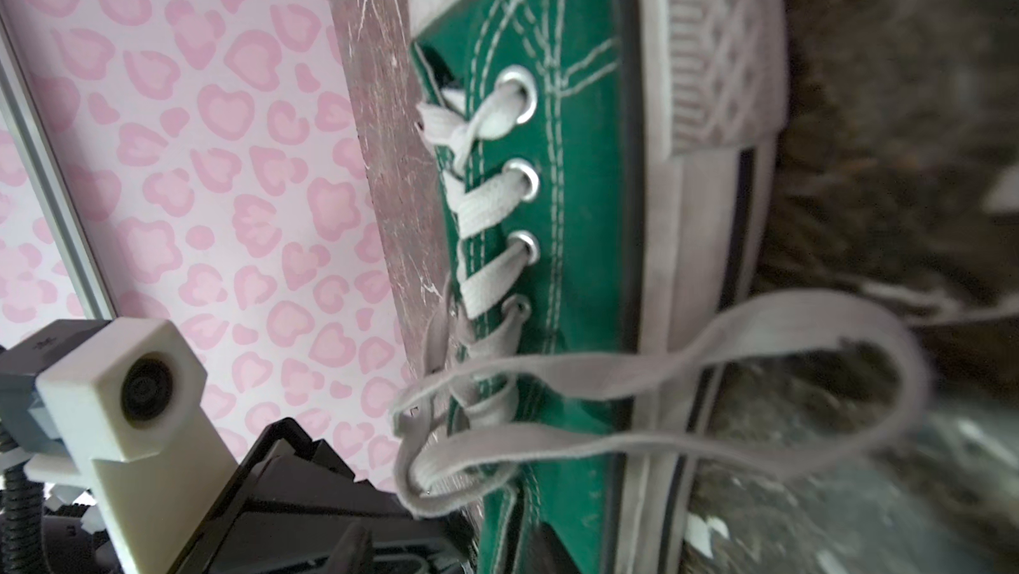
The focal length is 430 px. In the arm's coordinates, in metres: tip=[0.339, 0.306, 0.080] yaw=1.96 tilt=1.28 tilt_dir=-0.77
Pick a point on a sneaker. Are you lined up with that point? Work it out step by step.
Sneaker: at (566, 218)
Going straight down, the gripper lands at: (610, 481)
Offset right in the picture ≈ -0.037 m
Offset up in the picture ≈ 0.047 m
Picture right, in the arm's axes = (cos(yaw), sin(yaw)) = (cos(1.96), sin(1.96)) = (-0.379, 0.925)
Picture up, in the arm's axes = (-sin(yaw), cos(yaw)) = (-0.925, -0.379)
Move = offset right × picture right + offset up × picture up = -0.037 × (-0.379, 0.925) + 0.047 × (-0.925, -0.379) = (-0.029, -0.052) m
Target = tip + move = (0.339, 0.306) + (-0.029, -0.052) = (0.310, 0.254) m
Distance to move = √((-0.029)² + (-0.052)²) = 0.060 m
Lined up (within 0.02 m)? 0.060 ≥ 0.02, so no
